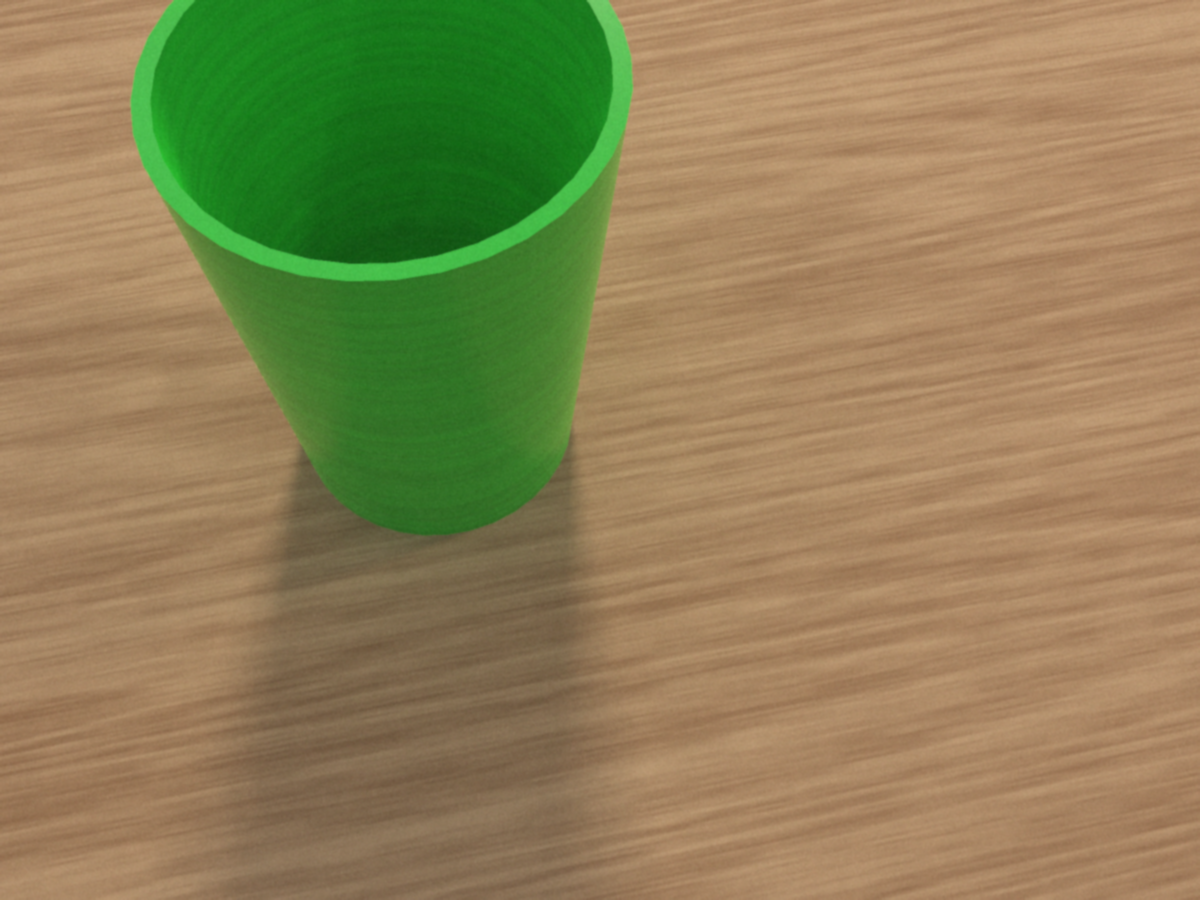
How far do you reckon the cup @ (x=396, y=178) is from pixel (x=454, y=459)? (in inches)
About 2.3 inches.

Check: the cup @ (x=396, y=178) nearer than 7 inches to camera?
no

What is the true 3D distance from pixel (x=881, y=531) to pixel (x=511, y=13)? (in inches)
Best guess: 4.8 inches.

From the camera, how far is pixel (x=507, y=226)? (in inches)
That's 12.9 inches.

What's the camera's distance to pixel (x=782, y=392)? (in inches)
It's roughly 13.7 inches from the lens.

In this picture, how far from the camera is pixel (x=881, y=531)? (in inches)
Depth: 13.0 inches.

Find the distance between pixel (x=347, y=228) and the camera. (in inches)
12.9 inches from the camera.

